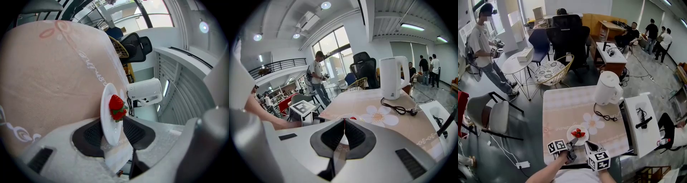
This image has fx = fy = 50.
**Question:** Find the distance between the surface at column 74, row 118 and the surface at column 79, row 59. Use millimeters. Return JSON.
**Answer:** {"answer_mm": 113}

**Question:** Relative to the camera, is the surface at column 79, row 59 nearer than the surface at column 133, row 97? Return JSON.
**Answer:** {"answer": true}

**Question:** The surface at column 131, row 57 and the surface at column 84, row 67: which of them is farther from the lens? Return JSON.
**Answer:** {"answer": "surface at column 131, row 57"}

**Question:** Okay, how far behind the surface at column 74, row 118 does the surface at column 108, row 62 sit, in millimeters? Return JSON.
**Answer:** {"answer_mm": 149}

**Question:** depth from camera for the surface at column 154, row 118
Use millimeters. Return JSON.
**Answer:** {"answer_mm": 4020}

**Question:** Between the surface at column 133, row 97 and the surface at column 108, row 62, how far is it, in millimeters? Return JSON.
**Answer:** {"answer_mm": 323}

